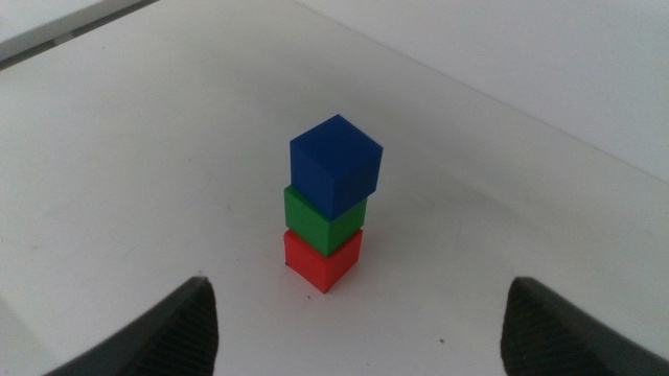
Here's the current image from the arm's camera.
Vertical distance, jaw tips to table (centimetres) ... 28.3
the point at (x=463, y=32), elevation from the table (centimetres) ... 6.6
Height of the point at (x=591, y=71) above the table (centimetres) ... 9.0
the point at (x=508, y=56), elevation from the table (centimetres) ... 6.3
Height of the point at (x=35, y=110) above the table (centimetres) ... 0.0
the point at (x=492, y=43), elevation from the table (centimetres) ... 7.0
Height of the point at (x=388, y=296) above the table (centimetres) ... 0.0
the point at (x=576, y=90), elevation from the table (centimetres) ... 6.2
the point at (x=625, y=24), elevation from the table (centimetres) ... 15.1
